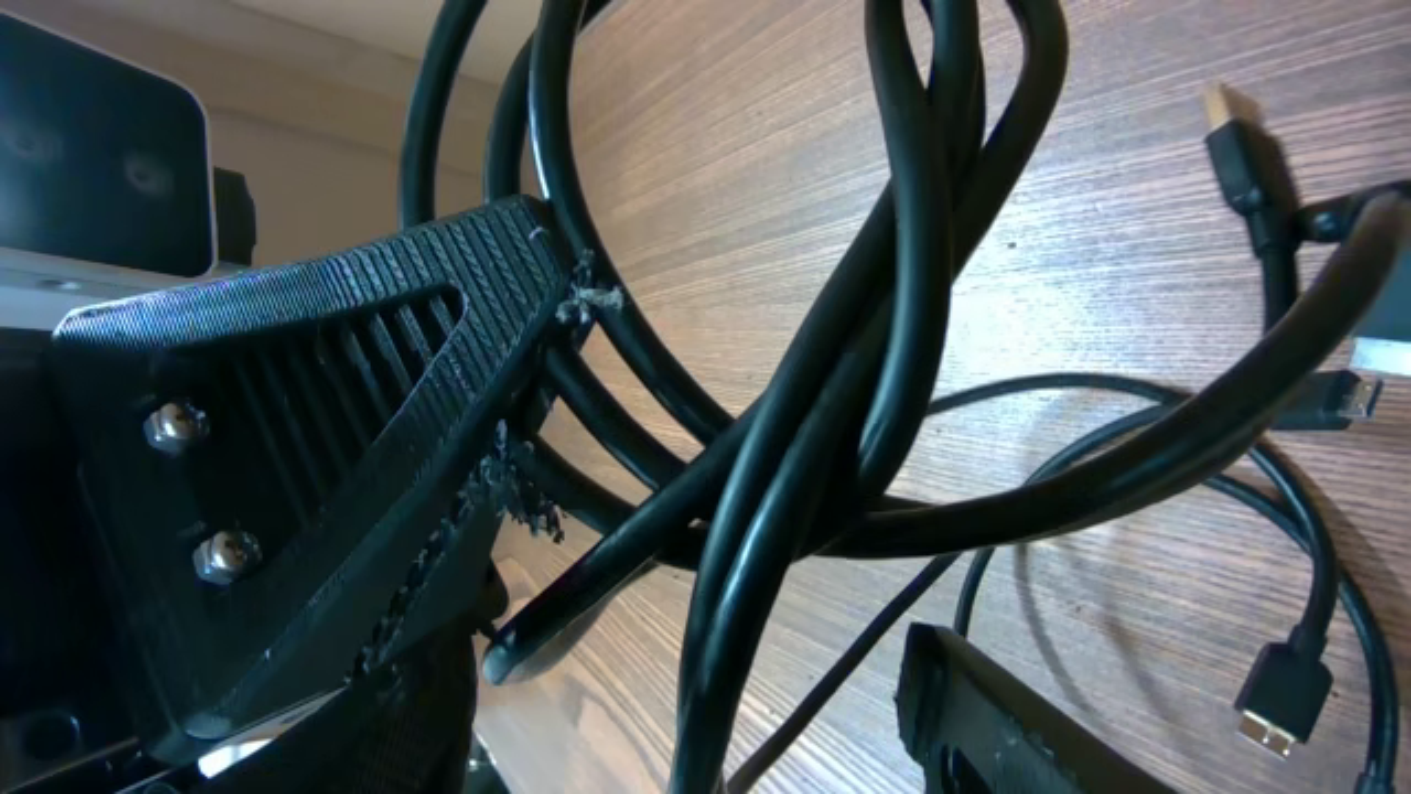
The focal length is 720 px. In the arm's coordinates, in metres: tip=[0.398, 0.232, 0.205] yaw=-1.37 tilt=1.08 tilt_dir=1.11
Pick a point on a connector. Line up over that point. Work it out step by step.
Connector: pixel (1286, 691)
Spot straight below the gripper: (1287, 570)
Offset right in the picture ≈ -0.002 m
Offset up in the picture ≈ -0.034 m
Picture right, in the arm's axes = (cos(yaw), sin(yaw)) = (cos(-1.37), sin(-1.37)) = (0.199, -0.980)
Picture up, in the arm's axes = (-sin(yaw), cos(yaw)) = (0.980, 0.199)
Move = offset right × picture right + offset up × picture up = -0.002 × (0.199, -0.980) + (-0.034) × (0.980, 0.199) = (-0.034, -0.005) m
Target = tip + move = (0.398, 0.232) + (-0.034, -0.005) = (0.364, 0.227) m
Distance to move = √((-0.034)² + (-0.005)²) = 0.034 m
Lined up before moving (within 0.02 m)? 0.034 ≥ 0.02, so no
